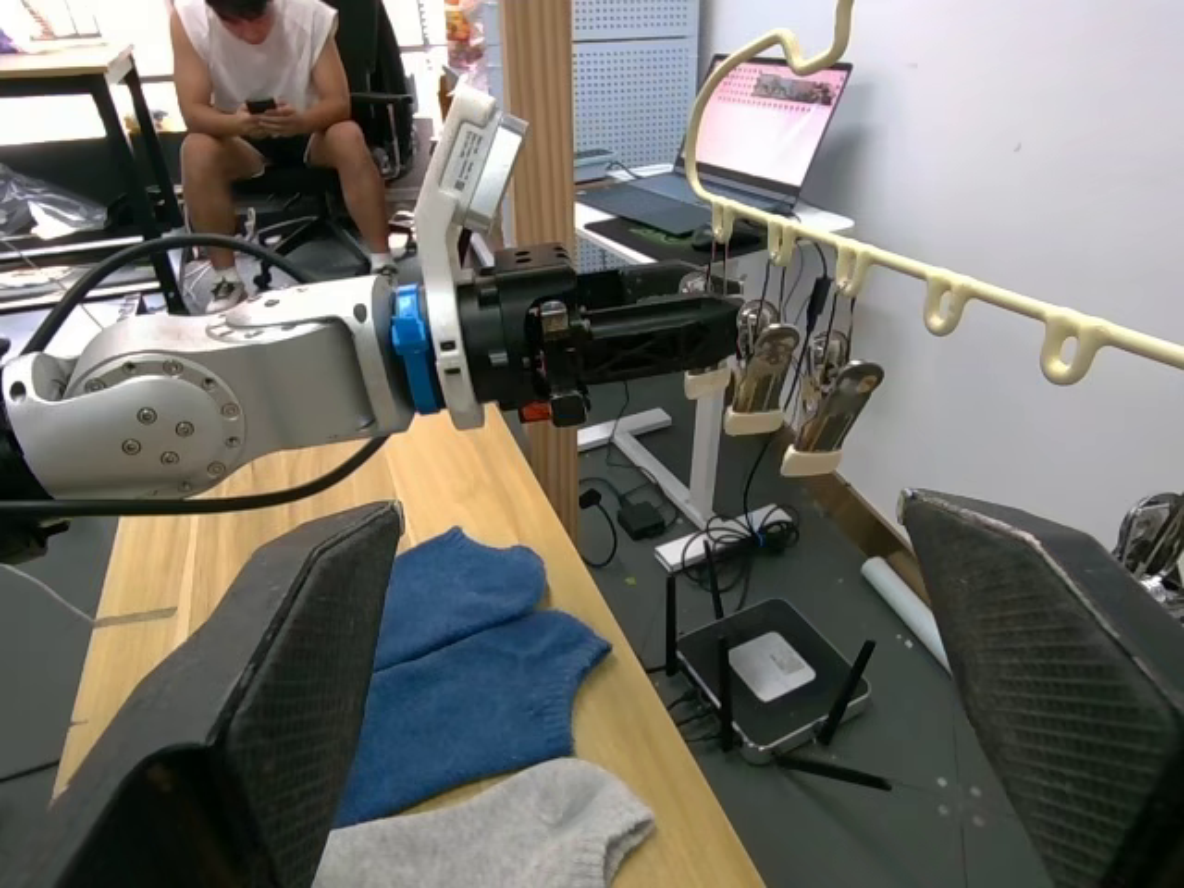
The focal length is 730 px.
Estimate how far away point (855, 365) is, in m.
0.247
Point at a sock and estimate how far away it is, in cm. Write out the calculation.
Pixel: (561, 824)
Edges: (372, 823), (652, 823)
Apparent span = 652 - 372 = 280 px
Real span: about 12.8 cm
Depth = focal length * real span / apparent span = 730 * 12.8 / 280 = 33.4 cm
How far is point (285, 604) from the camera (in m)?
0.071
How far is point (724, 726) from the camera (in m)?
0.988
